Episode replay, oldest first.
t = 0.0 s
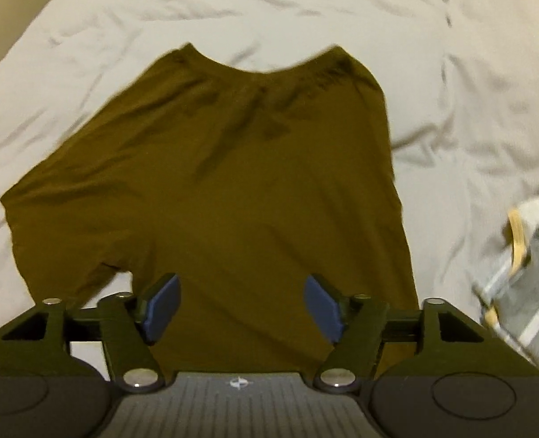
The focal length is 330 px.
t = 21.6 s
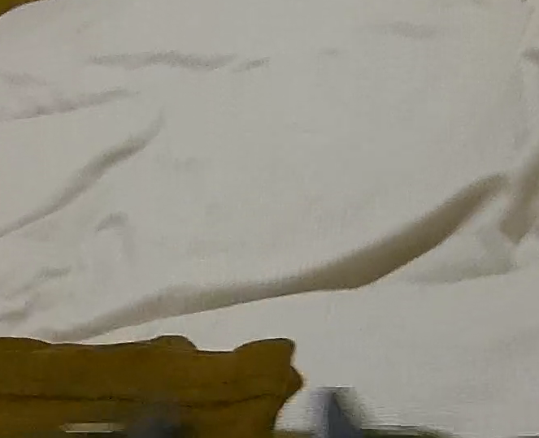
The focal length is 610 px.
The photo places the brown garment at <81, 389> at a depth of 19 cm.
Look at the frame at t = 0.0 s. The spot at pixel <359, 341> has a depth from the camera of 7 cm.
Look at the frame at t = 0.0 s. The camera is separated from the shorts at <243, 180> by 37 cm.
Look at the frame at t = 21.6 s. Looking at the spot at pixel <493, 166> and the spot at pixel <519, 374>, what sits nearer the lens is the spot at pixel <519, 374>.
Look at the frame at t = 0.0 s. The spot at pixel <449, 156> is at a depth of 34 cm.
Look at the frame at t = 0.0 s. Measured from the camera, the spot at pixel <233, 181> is 37 cm away.
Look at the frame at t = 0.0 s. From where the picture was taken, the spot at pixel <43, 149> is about 47 cm away.
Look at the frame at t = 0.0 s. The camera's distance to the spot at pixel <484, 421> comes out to 4 cm.
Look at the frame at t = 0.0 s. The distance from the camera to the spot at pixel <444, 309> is 9 cm.
